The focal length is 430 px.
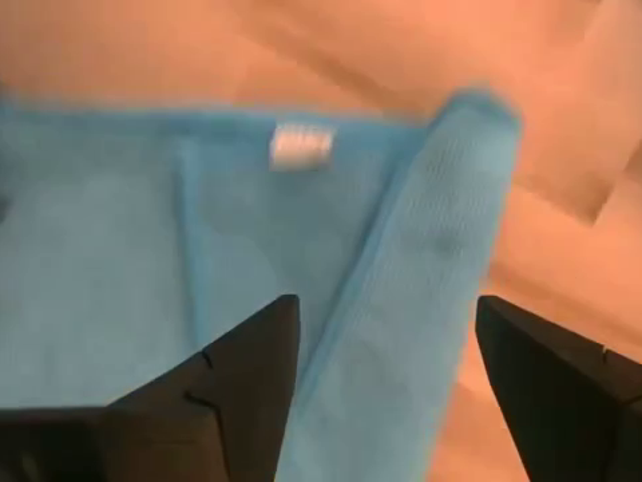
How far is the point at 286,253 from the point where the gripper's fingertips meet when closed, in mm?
86

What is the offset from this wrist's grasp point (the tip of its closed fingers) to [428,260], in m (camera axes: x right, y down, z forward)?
(0.024, -0.011, 0.069)

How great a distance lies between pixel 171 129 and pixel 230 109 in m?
0.026

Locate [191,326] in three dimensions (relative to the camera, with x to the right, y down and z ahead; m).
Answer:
(-0.054, 0.036, 0.190)

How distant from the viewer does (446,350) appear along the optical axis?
18.5 cm

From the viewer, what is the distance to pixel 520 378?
83 millimetres

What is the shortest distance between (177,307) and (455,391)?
0.414 feet

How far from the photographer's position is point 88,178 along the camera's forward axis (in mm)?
188

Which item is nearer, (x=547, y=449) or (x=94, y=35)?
(x=547, y=449)

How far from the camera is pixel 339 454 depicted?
0.625 feet

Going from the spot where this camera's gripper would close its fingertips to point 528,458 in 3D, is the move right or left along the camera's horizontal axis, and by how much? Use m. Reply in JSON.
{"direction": "right", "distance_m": 0.020}

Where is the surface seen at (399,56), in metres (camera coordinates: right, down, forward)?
(0.033, -0.076, 0.177)

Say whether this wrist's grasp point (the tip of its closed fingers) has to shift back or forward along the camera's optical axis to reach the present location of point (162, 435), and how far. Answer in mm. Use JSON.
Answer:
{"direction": "back", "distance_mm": 63}

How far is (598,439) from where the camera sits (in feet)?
0.198

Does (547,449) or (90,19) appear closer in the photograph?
(547,449)

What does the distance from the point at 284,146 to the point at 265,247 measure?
0.043 meters

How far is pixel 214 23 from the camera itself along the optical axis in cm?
18.0

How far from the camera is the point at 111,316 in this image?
0.192 m

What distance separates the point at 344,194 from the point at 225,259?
0.057 meters

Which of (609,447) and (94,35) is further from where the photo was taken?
(94,35)

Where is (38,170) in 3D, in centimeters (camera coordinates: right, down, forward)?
(-11.5, -2.9, 18.8)

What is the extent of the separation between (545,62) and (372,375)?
0.499 ft

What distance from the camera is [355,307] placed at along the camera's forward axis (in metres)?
0.182

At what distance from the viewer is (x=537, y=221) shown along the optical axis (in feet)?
0.587

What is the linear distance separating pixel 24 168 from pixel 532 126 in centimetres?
21.2
